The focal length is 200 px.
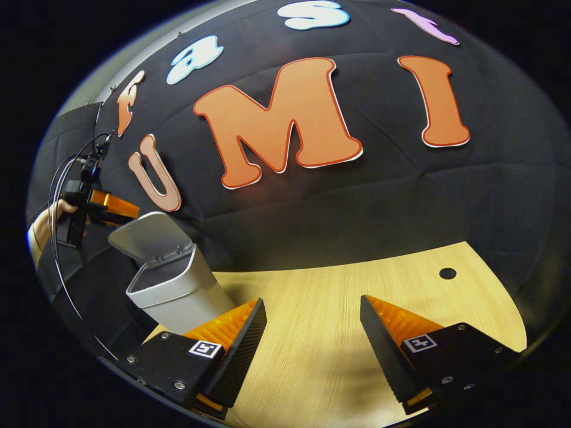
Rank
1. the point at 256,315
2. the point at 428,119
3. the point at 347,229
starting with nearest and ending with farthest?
the point at 256,315, the point at 428,119, the point at 347,229

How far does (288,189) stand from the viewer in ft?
1.670

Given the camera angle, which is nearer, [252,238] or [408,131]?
[408,131]

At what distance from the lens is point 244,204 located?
567 millimetres

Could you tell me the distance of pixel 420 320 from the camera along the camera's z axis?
0.080 m

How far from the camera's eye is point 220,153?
19.23 inches

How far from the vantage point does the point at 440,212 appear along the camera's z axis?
429mm

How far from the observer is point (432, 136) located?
0.328 m

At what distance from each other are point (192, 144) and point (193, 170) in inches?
3.82

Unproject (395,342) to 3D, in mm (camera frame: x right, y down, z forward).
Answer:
(56, 78, 66)

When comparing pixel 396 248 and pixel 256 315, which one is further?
pixel 396 248

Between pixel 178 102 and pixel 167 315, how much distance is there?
0.669 m

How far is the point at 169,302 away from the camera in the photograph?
344 millimetres

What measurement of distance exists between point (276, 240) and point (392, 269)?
403 millimetres

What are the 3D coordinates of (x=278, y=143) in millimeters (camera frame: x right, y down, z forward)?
(-21, -196, 442)

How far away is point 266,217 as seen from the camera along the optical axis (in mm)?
577

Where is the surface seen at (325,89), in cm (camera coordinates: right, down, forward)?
(7.9, -32.2, 34.0)

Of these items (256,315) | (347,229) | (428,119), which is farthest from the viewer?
(347,229)

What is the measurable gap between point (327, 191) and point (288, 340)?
468 millimetres

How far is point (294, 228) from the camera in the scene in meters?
0.577

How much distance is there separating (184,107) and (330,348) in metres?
0.837

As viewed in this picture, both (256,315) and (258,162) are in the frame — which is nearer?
(256,315)

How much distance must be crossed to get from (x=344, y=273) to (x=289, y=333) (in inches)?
11.66
